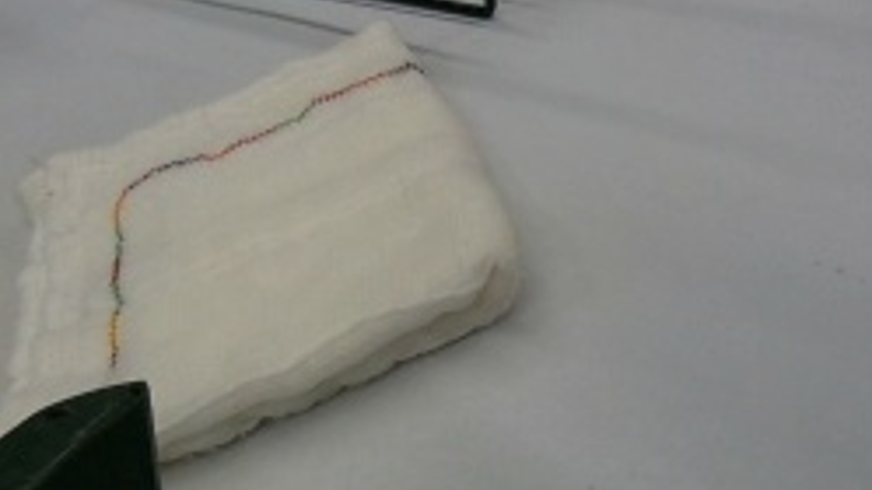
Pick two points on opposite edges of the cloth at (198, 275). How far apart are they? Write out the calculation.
Real span: about 13.5 cm
Endpoints: (13, 353), (481, 158)
Apparent span = sqrt((481 - 13)^2 + (353 - 158)^2) = 507 px
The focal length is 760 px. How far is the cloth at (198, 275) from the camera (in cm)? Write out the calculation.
Depth = focal length * real span / apparent span = 760 * 13.5 / 507 = 20.2 cm
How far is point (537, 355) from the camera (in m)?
0.180
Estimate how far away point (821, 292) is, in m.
0.173
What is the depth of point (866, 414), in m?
0.151
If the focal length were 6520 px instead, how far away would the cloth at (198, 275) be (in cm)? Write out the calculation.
Depth = focal length * real span / apparent span = 6520 * 13.5 / 507 = 173.6 cm
